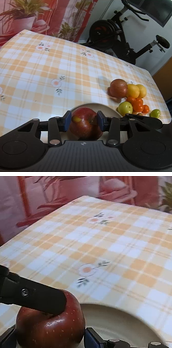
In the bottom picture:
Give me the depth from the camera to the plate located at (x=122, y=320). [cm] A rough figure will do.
approx. 19 cm

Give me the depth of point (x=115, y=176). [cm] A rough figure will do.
approx. 64 cm

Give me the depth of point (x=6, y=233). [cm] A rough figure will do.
approx. 62 cm

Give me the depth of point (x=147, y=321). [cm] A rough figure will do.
approx. 21 cm

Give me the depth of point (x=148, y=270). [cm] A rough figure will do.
approx. 28 cm

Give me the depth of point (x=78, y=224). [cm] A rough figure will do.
approx. 44 cm

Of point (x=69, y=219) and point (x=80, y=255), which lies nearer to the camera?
point (x=80, y=255)

